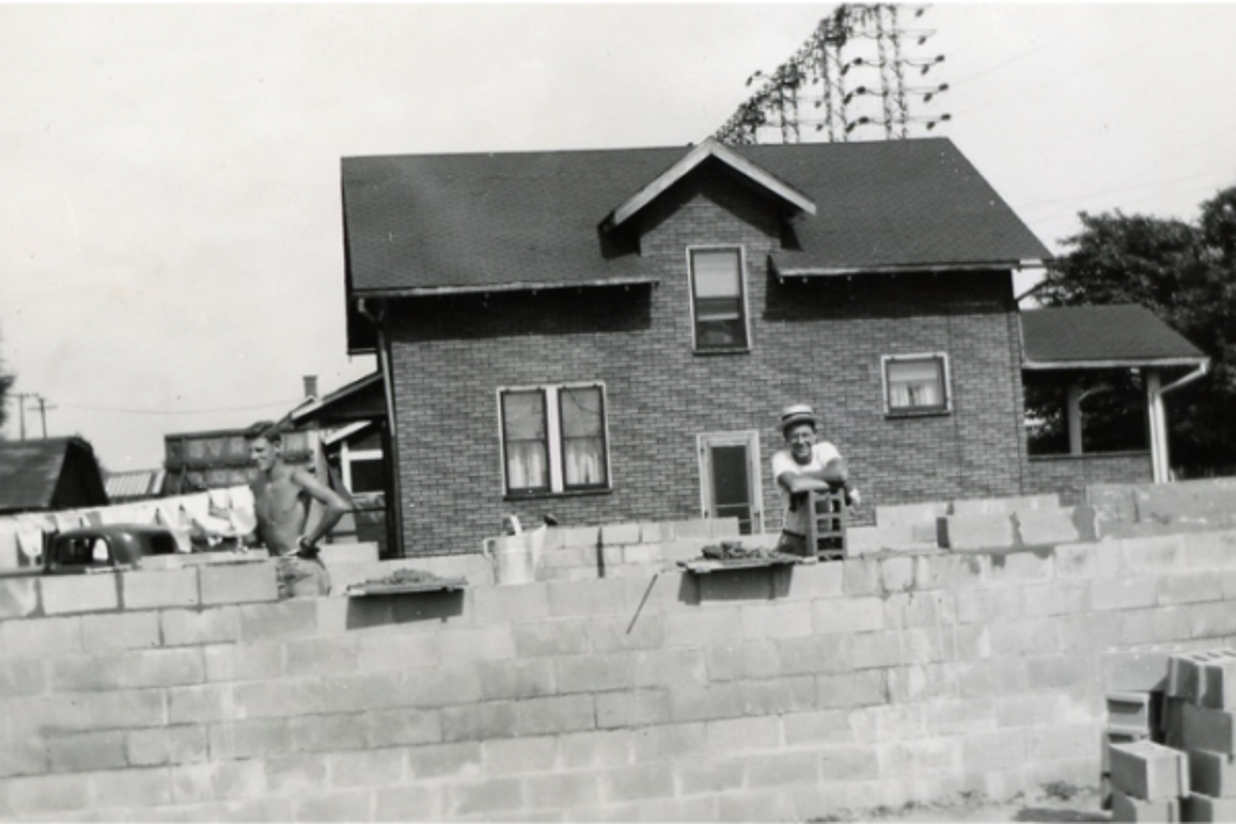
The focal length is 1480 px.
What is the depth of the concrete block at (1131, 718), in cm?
943.8
